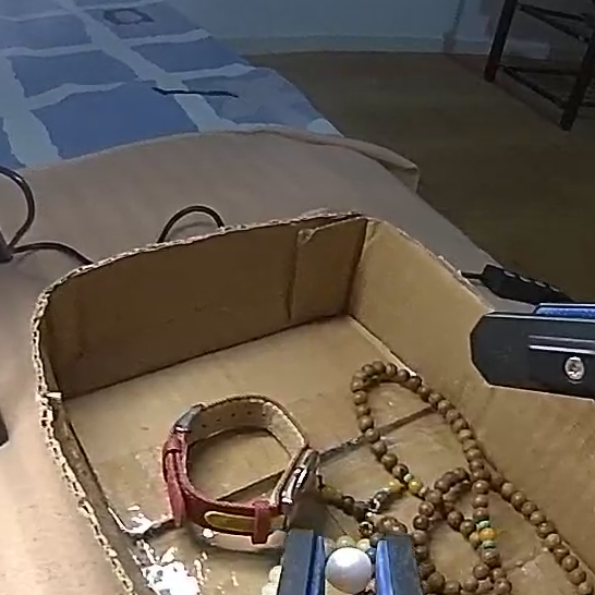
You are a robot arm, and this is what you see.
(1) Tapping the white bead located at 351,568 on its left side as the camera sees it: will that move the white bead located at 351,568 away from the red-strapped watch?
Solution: yes
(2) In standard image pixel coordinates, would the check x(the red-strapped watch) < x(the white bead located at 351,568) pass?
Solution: yes
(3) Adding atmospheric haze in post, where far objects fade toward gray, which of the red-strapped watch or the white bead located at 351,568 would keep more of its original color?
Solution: the white bead
